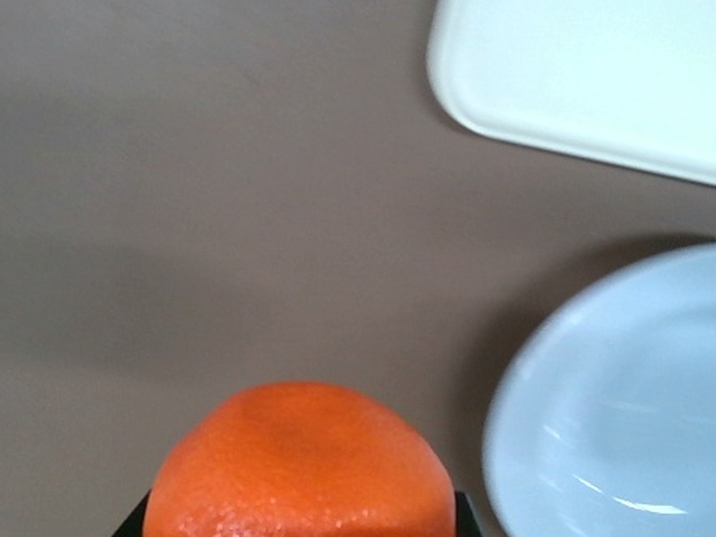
### Compare the depth of the orange at column 297, row 511 and pixel column 627, row 200; which is closer to the camera? Answer None if you can't see it.
The orange at column 297, row 511 is closest.

